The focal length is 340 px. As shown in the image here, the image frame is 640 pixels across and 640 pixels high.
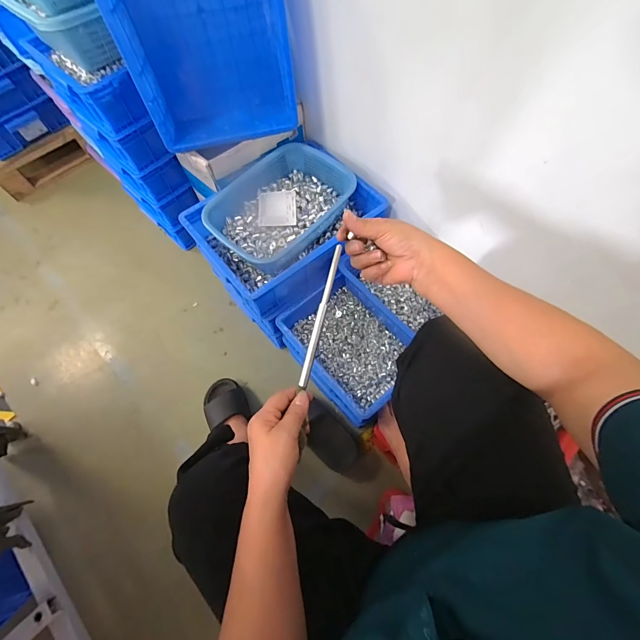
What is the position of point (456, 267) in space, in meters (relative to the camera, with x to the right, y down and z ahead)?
(0.155, -0.060, 0.383)

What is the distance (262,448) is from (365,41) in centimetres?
73.2

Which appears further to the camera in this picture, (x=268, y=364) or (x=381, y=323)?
(x=268, y=364)

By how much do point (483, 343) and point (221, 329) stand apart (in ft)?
2.620

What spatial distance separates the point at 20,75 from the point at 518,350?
159.8 cm

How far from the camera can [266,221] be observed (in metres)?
0.809

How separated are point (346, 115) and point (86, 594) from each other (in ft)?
3.961

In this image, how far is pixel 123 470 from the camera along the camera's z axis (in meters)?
0.841

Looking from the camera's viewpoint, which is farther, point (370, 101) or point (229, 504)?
point (370, 101)

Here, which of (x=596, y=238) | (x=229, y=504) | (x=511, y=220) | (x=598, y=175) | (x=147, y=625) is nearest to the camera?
(x=229, y=504)

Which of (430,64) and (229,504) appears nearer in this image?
(229,504)

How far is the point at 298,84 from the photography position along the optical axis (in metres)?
0.813

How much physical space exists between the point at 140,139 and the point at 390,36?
0.614m

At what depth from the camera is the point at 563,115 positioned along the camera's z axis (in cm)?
48.5

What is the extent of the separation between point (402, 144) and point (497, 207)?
0.798ft

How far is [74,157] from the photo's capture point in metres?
1.344

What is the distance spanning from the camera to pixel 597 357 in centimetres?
31.0

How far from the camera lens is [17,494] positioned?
79.7 centimetres

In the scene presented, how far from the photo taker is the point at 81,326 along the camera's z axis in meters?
1.041

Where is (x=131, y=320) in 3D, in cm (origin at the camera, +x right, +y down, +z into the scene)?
(-59.1, 0.2, 105.4)

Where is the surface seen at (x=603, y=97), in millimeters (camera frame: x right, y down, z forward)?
(374, -294, 444)

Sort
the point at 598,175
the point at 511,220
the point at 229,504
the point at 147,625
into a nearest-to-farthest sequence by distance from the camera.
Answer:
the point at 229,504
the point at 598,175
the point at 511,220
the point at 147,625

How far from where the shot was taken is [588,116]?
0.465 meters
